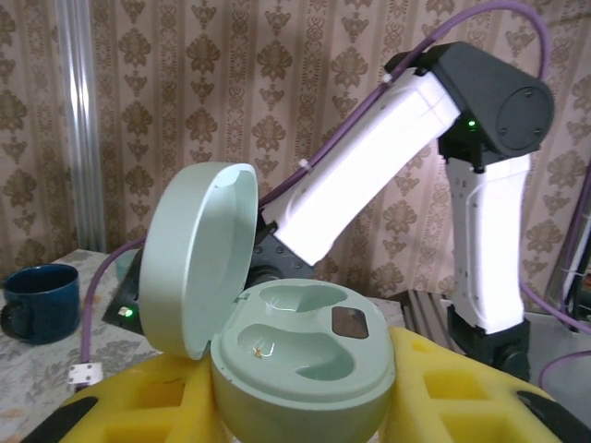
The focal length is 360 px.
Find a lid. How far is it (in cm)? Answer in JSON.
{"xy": [199, 259], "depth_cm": 7.6}
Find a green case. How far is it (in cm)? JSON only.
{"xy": [305, 365], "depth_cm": 7.1}
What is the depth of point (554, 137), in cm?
64.4
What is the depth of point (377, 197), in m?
0.721
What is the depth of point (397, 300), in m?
0.781
